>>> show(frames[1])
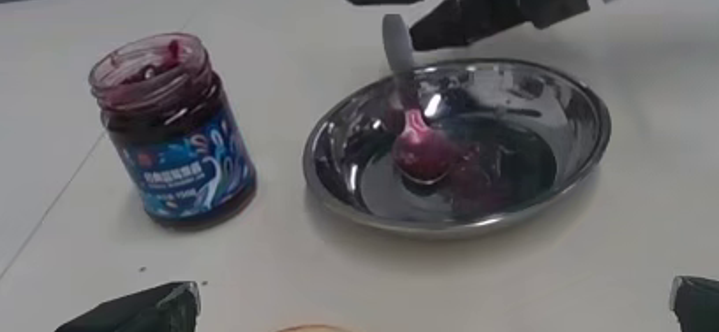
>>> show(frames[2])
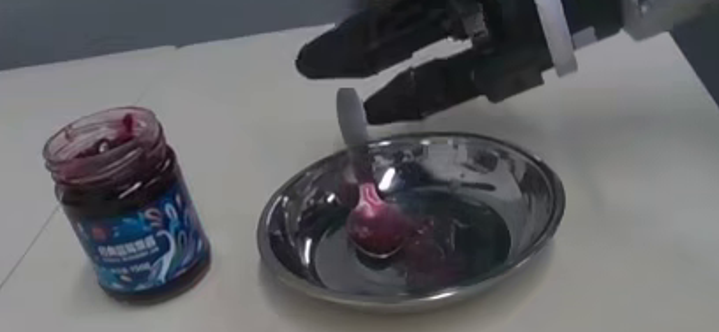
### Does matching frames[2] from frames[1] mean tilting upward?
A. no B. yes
B. yes

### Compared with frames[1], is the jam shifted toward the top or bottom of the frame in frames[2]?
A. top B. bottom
B. bottom

